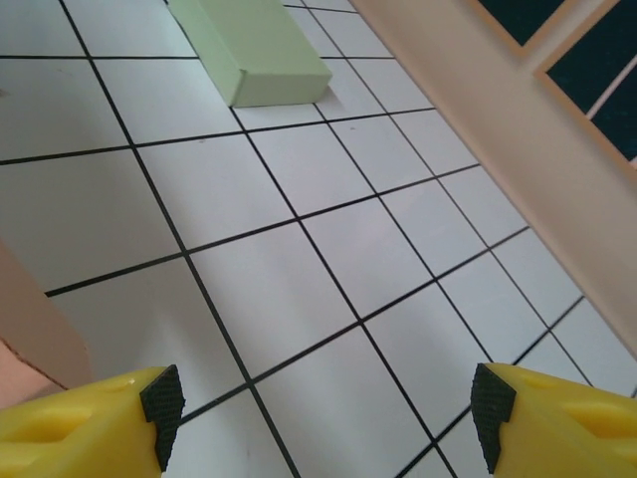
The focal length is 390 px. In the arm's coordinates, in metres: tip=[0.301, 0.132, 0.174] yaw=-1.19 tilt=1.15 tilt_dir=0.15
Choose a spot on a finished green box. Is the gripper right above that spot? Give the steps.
Finished green box: at (260, 60)
Going straight down, the gripper lands at: (193, 468)
Offset right in the picture ≈ -0.007 m (measured in the arm's xy plane; from this camera angle, the point appears right of the landing spot)
Offset up in the picture ≈ 0.321 m
Picture right, in the arm's axes = (cos(yaw), sin(yaw)) = (cos(-1.19), sin(-1.19)) = (0.372, -0.928)
Picture up, in the arm's axes = (-sin(yaw), cos(yaw)) = (0.928, 0.372)
Move = offset right · picture right + offset up · picture up = -0.007 · (0.372, -0.928) + 0.321 · (0.928, 0.372) = (0.295, 0.126) m
New position = tip + move = (0.301, 0.132) + (0.295, 0.126) = (0.596, 0.258) m
Length of the move = √(0.295² + 0.126²) = 0.321 m
Lined up (within 0.02 m)? 0.321 ≥ 0.02, so no
